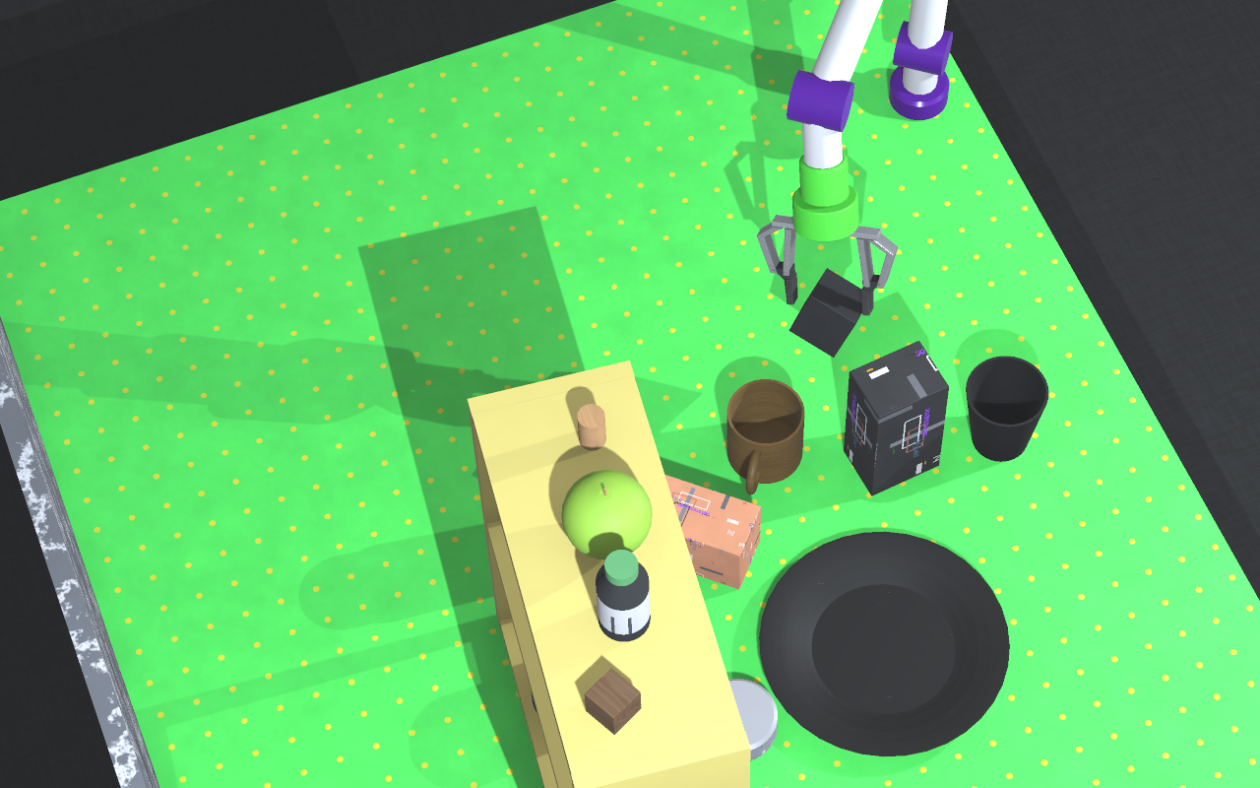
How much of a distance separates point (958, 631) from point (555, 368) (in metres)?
0.557

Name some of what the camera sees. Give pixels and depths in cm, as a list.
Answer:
- bottle (623, 597): 270.0 cm
- block (829, 313): 327.8 cm

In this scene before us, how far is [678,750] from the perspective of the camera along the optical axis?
2.710 meters

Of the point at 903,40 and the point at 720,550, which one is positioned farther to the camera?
the point at 903,40

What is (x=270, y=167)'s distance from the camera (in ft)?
11.841

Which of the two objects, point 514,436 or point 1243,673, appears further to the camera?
point 1243,673

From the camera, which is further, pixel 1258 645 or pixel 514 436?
pixel 1258 645

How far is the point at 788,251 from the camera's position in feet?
10.740

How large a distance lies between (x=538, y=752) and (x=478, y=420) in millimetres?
464

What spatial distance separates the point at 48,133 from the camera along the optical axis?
443.3cm

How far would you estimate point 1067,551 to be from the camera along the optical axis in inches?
130.67

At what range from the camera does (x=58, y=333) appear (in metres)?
3.496

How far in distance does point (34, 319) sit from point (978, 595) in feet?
3.716

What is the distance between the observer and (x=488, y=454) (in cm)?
287.2

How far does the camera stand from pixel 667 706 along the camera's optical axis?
8.966 ft

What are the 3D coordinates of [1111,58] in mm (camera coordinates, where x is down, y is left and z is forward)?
(-493, -709, 4458)

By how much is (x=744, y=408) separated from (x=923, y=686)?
0.377 metres

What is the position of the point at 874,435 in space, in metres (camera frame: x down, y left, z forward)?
(0.045, -0.263, 3.254)
